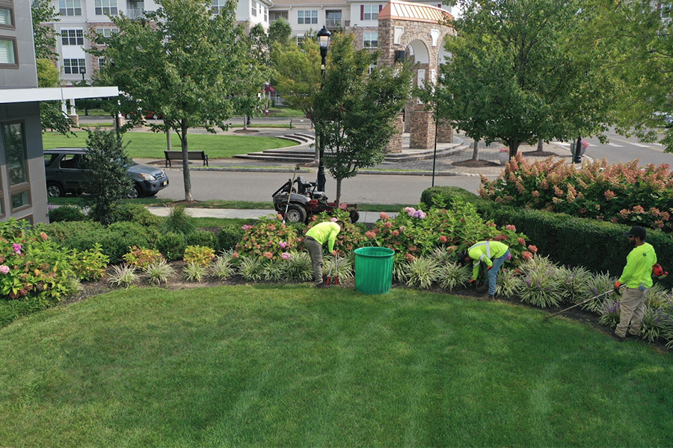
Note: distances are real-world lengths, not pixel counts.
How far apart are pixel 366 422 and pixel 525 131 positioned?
10.9m

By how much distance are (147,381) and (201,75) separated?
11.7 meters

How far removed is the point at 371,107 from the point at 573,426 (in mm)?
9644

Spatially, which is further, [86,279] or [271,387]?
[86,279]

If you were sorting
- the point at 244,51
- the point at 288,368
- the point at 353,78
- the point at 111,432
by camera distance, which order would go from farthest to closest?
the point at 244,51, the point at 353,78, the point at 288,368, the point at 111,432

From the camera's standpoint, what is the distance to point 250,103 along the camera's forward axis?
17594mm

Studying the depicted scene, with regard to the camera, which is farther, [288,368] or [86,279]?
[86,279]

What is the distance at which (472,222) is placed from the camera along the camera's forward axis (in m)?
11.0

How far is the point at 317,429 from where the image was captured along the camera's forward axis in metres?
6.00

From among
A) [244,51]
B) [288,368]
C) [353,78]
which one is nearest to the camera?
[288,368]

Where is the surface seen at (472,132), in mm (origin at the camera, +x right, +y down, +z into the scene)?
(3743, -2526, 16031)

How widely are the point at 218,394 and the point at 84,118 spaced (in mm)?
54759

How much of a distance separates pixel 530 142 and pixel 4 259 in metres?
12.6

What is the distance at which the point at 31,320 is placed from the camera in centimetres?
859

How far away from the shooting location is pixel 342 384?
682 centimetres

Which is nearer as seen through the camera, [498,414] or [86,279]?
[498,414]

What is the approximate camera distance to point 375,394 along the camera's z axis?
6637 mm

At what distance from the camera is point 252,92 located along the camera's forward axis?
18.1 meters

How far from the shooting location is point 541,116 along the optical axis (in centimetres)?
1431

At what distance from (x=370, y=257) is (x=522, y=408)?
373 centimetres

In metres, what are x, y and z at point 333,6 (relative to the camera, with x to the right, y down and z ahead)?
(-0.32, -26.81, 71.50)

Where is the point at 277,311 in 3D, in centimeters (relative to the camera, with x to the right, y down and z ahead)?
(-90, 134, 888)

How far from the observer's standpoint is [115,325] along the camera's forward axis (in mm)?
8281
